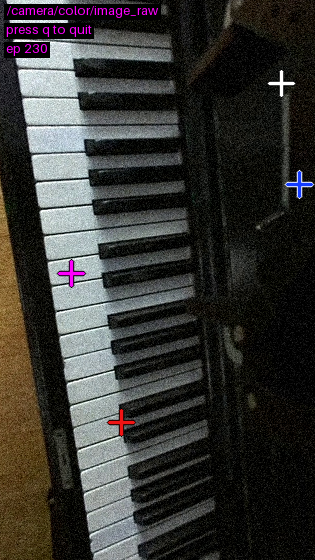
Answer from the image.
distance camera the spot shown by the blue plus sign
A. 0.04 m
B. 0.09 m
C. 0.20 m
B
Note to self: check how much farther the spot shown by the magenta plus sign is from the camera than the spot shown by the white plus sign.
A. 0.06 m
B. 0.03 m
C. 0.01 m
A
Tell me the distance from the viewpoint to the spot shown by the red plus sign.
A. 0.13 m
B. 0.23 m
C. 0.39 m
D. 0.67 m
C
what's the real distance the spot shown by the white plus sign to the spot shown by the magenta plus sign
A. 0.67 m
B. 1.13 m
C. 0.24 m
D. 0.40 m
C
